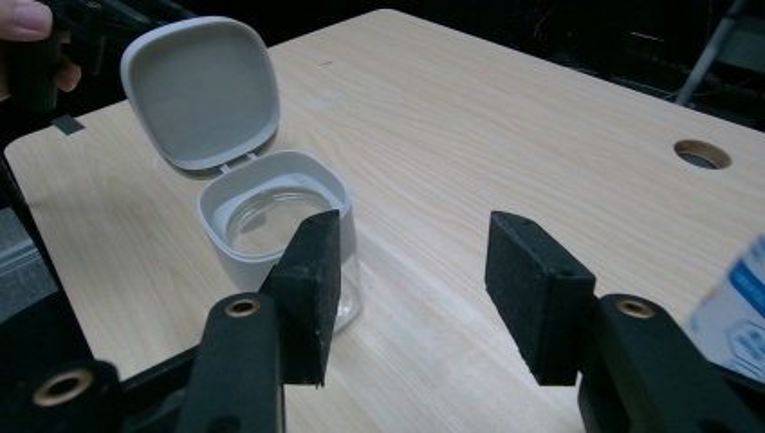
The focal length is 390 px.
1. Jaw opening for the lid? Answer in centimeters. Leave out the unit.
7.5
